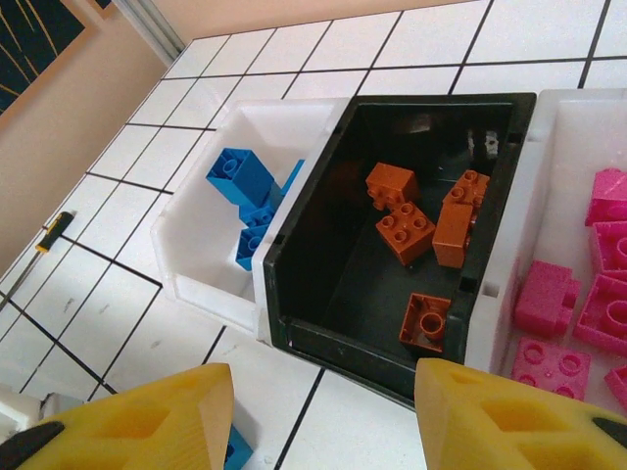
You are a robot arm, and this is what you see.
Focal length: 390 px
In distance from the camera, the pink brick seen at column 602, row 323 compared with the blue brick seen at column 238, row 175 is closer.
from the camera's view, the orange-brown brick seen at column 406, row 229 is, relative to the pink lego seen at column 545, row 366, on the left.
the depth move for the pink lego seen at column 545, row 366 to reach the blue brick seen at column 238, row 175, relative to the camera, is farther
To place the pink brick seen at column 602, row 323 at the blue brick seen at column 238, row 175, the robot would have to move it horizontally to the left in the image.
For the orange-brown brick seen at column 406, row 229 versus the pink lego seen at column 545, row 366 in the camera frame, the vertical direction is up.
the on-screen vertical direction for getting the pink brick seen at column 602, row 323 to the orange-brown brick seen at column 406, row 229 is up
